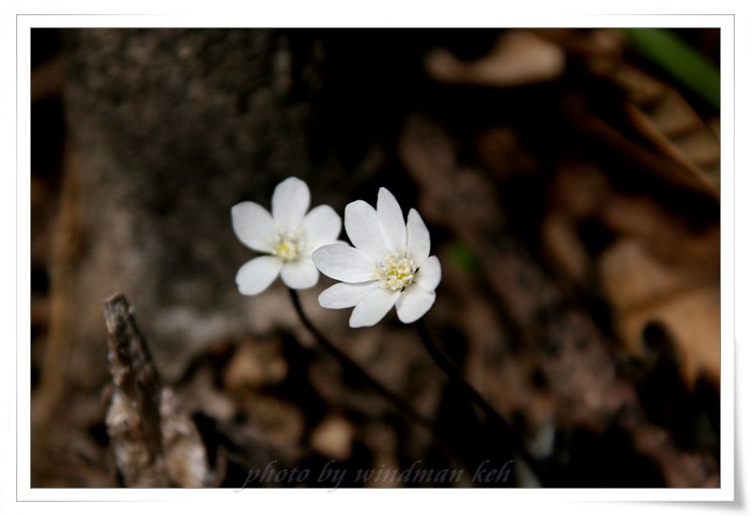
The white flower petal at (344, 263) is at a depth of 0.092 meters.
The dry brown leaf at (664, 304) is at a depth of 0.136 meters.
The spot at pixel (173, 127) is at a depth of 0.129 meters.
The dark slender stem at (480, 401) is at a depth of 0.099 meters.
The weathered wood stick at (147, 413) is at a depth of 0.111 meters.
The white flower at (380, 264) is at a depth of 0.092 meters.
